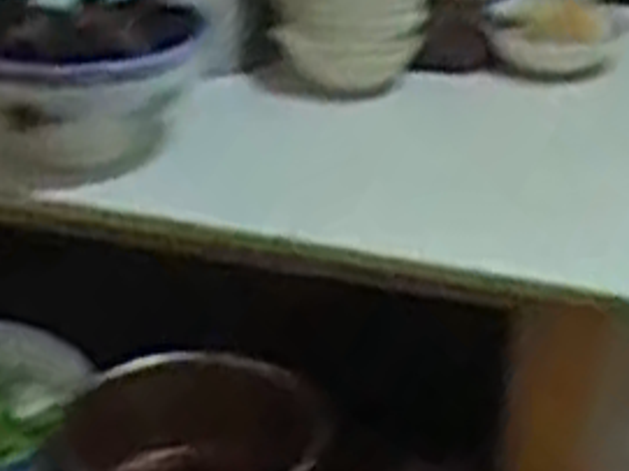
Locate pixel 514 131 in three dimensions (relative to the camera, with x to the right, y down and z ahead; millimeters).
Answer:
(153, -80, 1131)

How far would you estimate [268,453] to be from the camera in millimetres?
996

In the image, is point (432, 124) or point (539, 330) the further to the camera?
point (432, 124)

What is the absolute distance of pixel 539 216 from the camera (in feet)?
3.807

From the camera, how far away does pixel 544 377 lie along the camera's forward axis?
974 millimetres

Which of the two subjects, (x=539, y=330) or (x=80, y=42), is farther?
(x=80, y=42)

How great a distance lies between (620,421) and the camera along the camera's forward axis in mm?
962

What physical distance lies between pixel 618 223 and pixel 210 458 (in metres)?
0.365

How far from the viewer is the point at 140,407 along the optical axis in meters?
0.957

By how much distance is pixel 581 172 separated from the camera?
1109 millimetres

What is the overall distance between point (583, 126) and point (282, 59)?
25.5 centimetres

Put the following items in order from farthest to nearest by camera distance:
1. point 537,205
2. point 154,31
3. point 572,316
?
1. point 537,205
2. point 154,31
3. point 572,316

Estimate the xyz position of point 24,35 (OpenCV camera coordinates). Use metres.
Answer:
(-0.203, -0.139, 1.066)

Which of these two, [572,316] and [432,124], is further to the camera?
[432,124]

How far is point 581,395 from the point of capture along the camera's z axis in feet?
3.167

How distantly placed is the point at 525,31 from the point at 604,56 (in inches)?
2.67

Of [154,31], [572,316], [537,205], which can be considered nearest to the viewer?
[572,316]

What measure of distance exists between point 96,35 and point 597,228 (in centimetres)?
39.9

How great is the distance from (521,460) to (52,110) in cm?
39.7

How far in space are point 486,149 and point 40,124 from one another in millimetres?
363

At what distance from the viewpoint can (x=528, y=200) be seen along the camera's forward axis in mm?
1160

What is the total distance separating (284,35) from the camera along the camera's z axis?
1.176 metres

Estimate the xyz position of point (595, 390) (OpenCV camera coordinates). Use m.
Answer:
(0.184, 0.102, 0.954)
